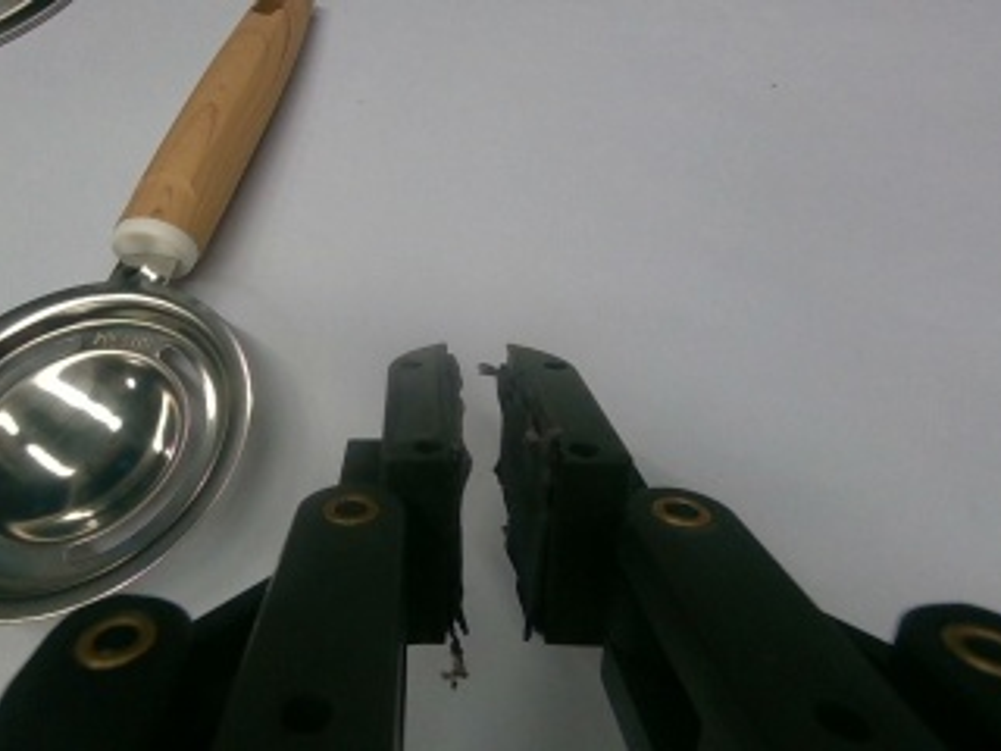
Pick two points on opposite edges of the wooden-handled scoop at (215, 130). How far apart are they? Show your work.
Physical size ≈ 1.9 cm
Edges: (180, 113), (250, 148)
Size in the image = √((250 - 180)² + (148 - 113)²) = 78 px
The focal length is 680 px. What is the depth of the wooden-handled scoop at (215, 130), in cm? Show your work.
Distance = focal length · physical size / size in the image = 680 · 1.9 / 78 = 16.6 cm
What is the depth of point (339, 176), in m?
0.18
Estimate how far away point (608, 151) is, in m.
0.18
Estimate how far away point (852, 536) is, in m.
0.13
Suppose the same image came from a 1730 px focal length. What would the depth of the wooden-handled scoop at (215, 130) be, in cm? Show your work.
Distance = focal length · physical size / size in the image = 1730 · 1.9 / 78 = 42.1 cm
